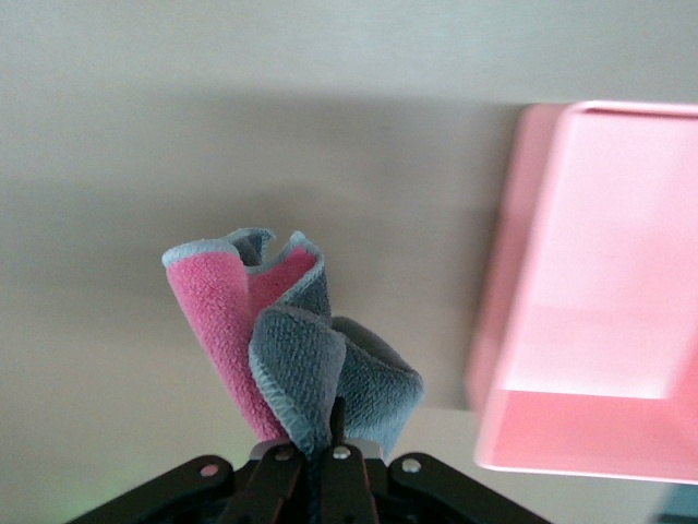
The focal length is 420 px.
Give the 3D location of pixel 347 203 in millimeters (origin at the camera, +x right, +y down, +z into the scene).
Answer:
(-4, -56, 393)

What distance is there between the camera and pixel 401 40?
335 millimetres

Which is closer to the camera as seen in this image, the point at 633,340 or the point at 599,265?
the point at 599,265

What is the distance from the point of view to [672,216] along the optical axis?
38.3cm

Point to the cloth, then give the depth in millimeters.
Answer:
(289, 349), 142 millimeters

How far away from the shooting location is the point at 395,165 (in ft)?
1.236

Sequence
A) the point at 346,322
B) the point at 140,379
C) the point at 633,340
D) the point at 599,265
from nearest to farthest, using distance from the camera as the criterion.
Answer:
the point at 346,322, the point at 599,265, the point at 633,340, the point at 140,379

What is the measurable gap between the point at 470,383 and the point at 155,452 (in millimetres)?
412

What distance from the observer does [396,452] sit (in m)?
0.527

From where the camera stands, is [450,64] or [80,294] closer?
[450,64]

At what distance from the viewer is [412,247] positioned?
0.409 metres

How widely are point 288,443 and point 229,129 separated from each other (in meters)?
0.312

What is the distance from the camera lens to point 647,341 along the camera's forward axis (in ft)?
1.438

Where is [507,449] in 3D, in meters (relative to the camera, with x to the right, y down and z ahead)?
(0.154, 0.183, 0.413)

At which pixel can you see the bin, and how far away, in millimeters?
(594,283), 413 millimeters

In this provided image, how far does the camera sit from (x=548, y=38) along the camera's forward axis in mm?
329

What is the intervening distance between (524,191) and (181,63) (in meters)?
0.299

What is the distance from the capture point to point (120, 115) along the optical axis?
14.47 inches

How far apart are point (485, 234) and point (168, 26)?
0.326m
